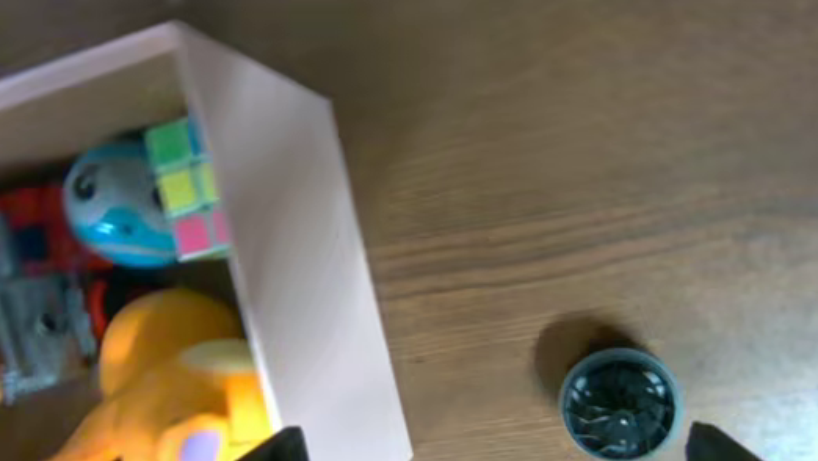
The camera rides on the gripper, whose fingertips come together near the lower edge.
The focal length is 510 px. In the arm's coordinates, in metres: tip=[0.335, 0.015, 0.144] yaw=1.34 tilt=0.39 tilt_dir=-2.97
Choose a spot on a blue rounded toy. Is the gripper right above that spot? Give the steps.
Blue rounded toy: pixel (118, 221)
Spot straight below the gripper: (537, 319)
Error right in the picture ≈ -0.173 m
Error up in the picture ≈ 0.046 m
Picture right, in the arm's axes = (cos(yaw), sin(yaw)) = (cos(1.34), sin(1.34)) = (0.229, 0.973)
Picture up, in the arm's axes = (-sin(yaw), cos(yaw)) = (-0.973, 0.229)
Move = error right × picture right + error up × picture up = -0.173 × (0.229, 0.973) + 0.046 × (-0.973, 0.229) = (-0.084, -0.158) m
Goal = tip + move = (0.335, 0.015) + (-0.084, -0.158) = (0.251, -0.143) m
Length of the move = √((-0.084)² + (-0.158)²) = 0.179 m
Lined up (within 0.02 m)? 0.179 ≥ 0.02, so no
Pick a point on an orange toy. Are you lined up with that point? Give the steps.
Orange toy: pixel (177, 421)
Spot straight below the gripper: (537, 319)
Error right in the picture ≈ -0.110 m
Error up in the picture ≈ -0.021 m
Picture right, in the arm's axes = (cos(yaw), sin(yaw)) = (cos(1.34), sin(1.34)) = (0.229, 0.973)
Picture up, in the arm's axes = (-sin(yaw), cos(yaw)) = (-0.973, 0.229)
Move = error right × picture right + error up × picture up = -0.110 × (0.229, 0.973) + (-0.021) × (-0.973, 0.229) = (-0.005, -0.112) m
Goal = tip + move = (0.335, 0.015) + (-0.005, -0.112) = (0.330, -0.097) m
Length of the move = √((-0.005)² + (-0.112)²) = 0.112 m
Lined up (within 0.02 m)? 0.112 ≥ 0.02, so no
